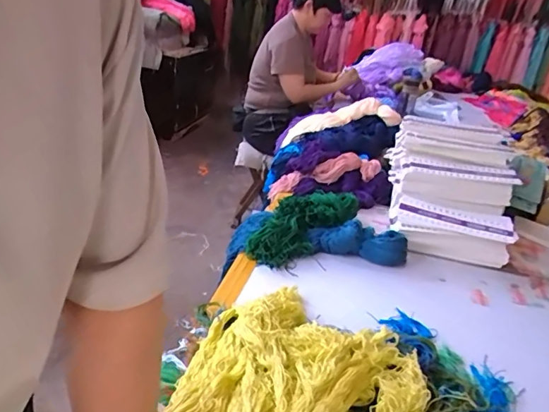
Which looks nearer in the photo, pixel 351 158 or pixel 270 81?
pixel 351 158

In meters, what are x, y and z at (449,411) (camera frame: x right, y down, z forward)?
(0.236, 0.277, 0.614)

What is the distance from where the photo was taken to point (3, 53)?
187 mm

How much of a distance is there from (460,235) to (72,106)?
98.4 cm

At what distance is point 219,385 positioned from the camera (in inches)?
21.83

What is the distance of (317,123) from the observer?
1.517m

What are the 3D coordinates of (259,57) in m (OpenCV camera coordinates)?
(-0.074, -0.714, 2.225)

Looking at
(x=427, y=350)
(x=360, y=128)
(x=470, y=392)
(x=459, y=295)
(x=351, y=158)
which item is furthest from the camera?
(x=360, y=128)

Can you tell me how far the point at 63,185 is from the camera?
9.09 inches

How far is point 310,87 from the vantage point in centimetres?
221.6

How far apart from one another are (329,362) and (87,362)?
0.343 m

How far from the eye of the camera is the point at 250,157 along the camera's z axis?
2.333 meters

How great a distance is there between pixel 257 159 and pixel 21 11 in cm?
210.1

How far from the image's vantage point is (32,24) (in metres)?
0.195

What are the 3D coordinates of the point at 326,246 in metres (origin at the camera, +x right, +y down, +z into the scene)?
(0.115, 0.090, 1.015)

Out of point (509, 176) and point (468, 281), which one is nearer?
point (468, 281)

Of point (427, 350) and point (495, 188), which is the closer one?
point (427, 350)

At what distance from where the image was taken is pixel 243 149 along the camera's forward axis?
2277mm

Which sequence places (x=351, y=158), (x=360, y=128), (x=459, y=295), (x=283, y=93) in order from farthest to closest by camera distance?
(x=283, y=93) → (x=360, y=128) → (x=351, y=158) → (x=459, y=295)

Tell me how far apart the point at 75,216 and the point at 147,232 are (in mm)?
91

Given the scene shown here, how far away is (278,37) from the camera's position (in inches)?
84.07

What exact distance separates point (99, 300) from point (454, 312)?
786mm

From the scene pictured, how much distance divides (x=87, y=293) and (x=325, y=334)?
0.407 m
